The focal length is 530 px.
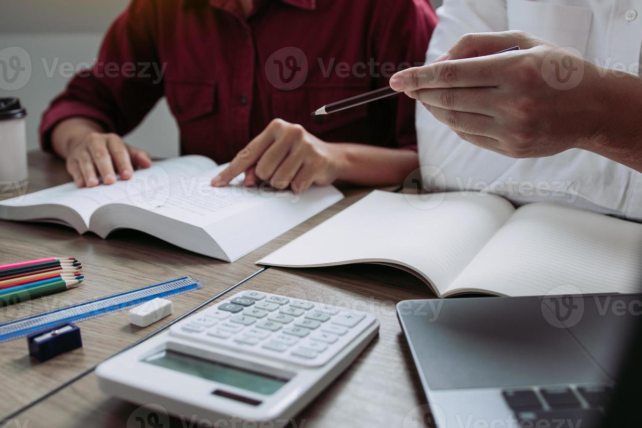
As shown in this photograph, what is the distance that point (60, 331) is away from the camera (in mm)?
449

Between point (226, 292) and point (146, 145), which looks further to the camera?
point (146, 145)

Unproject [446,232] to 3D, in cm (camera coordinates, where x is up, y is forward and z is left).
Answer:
(-2, 64, -15)

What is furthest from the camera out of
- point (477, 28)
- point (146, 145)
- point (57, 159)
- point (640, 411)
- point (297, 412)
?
point (146, 145)

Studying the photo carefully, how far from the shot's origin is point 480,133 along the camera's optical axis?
60 centimetres

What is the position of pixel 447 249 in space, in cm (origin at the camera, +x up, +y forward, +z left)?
(-4, 60, -14)

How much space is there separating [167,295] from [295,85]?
2.42ft

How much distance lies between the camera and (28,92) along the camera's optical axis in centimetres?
207

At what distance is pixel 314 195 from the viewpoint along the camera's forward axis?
86cm

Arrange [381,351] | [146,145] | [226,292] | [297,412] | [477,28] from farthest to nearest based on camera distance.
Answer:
1. [146,145]
2. [477,28]
3. [226,292]
4. [381,351]
5. [297,412]

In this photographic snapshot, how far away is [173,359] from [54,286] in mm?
225

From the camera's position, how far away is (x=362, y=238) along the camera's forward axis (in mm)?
650

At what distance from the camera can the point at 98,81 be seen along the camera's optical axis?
133 centimetres

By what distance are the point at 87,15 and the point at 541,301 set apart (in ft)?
6.80

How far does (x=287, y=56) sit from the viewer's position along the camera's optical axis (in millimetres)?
1174

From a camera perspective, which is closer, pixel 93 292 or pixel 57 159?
pixel 93 292

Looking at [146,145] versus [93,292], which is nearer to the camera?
[93,292]

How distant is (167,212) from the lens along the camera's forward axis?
0.68m

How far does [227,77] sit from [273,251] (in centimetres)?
68

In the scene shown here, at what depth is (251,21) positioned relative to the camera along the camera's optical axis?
3.89ft

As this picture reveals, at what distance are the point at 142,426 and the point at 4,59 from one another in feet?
6.90

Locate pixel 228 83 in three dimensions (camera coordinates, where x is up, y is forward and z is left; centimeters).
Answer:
(30, 122, 21)

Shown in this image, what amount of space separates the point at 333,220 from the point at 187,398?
42 cm
